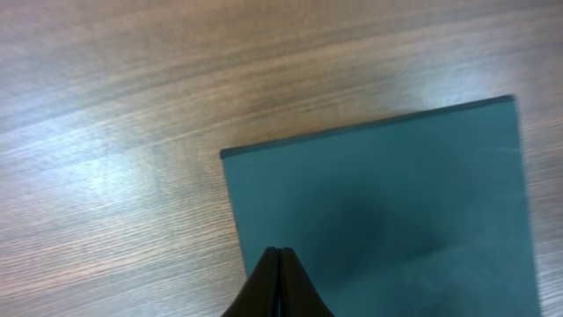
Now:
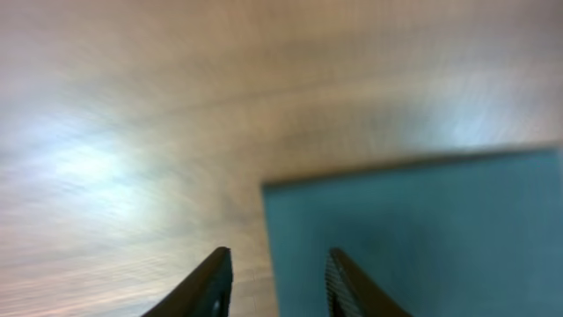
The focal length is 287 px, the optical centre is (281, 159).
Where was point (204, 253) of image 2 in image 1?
[178, 221]
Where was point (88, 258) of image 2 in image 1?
[63, 232]
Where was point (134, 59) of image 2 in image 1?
[92, 29]
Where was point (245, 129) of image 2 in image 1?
[212, 98]
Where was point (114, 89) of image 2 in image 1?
[74, 61]
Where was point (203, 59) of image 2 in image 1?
[164, 26]
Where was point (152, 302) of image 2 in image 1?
[130, 271]
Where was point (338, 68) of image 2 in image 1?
[304, 31]
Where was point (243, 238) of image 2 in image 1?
[215, 205]
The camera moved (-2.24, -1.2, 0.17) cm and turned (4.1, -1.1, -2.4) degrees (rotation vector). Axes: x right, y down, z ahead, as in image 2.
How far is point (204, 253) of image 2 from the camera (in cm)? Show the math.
Match in image 1: (178, 221)
Lens distortion: small
With the camera's turn undone = (178, 221) rotated by (-4.1, 1.1, 2.4) degrees = (179, 238)
Parallax in x = 179 - 204 = -25 px
Pixels from centre = 179 - 281 = -102 px
Depth = (focal length × move right - pixels from centre × move ahead) / parallax = (287 × (-2.24) - (-102) × 0.17) / (-25) = (-642.88 - (-17.34)) / (-25) = -625.54 / (-25) = 25.0 cm
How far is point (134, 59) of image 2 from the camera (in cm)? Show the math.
Match in image 1: (92, 29)
Lens distortion: small
With the camera's turn undone = (92, 29) rotated by (-4.1, 1.1, 2.4) degrees = (110, 47)
Parallax in x = 110 - 134 = -24 px
Pixels from centre = 110 - 281 = -171 px
Depth = (focal length × move right - pixels from centre × move ahead) / parallax = (287 × (-2.24) - (-171) × 0.17) / (-24) = (-642.88 - (-29.07)) / (-24) = -613.81 / (-24) = 25.6 cm
